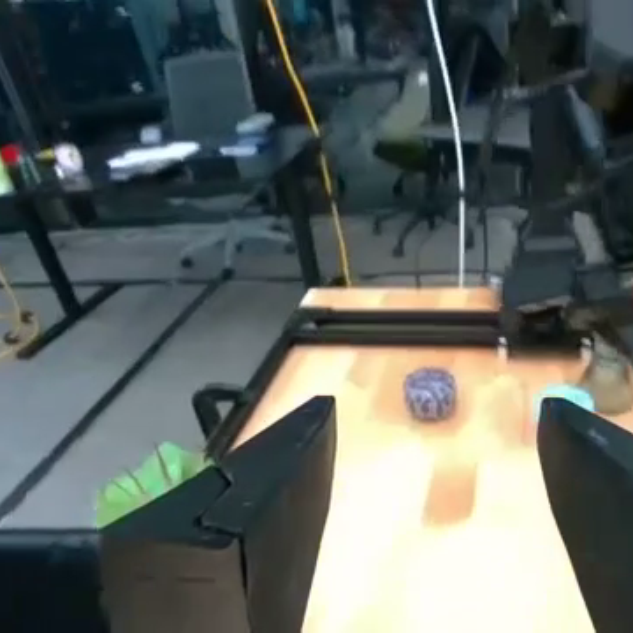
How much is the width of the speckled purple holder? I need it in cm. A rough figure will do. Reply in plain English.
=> Around 6 cm across.
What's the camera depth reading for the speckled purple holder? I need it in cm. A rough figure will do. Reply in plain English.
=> Roughly 67 cm from the viewpoint.
